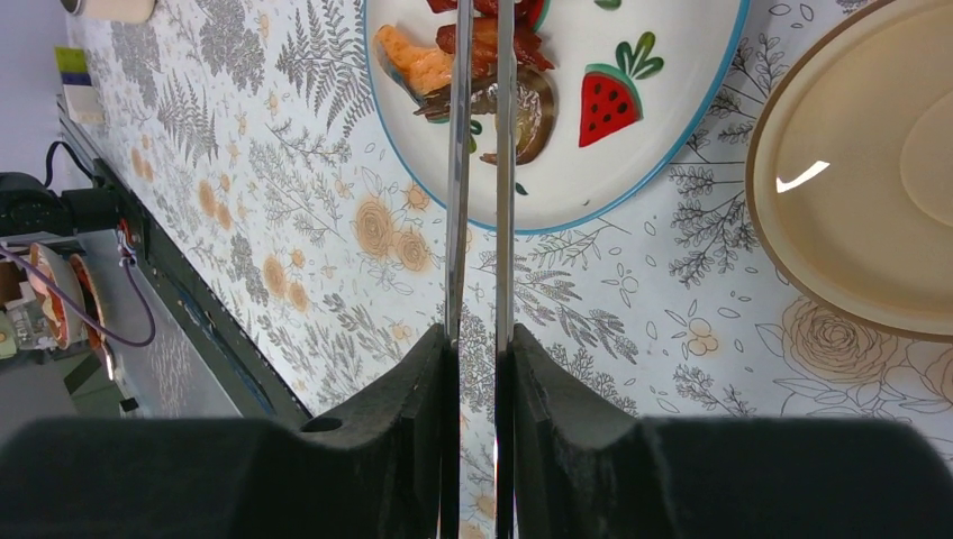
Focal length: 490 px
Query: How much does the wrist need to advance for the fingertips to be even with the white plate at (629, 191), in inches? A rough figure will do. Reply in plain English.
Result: Along the gripper's pointing direction, the white plate at (629, 191) lies ahead of the fingertips by 3 inches.
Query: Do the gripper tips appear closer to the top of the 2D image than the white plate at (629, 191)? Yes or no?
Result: No.
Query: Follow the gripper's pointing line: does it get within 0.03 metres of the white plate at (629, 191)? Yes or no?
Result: No
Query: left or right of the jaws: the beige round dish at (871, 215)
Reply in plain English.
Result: In the photo, the beige round dish at (871, 215) is found to the right of the gripper.
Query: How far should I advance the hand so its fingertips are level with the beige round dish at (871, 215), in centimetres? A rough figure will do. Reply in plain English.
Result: The remaining forward travel before the fingers are even with the beige round dish at (871, 215) is 4 centimetres.
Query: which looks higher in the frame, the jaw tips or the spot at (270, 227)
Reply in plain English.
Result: The spot at (270, 227) is higher in the frame.
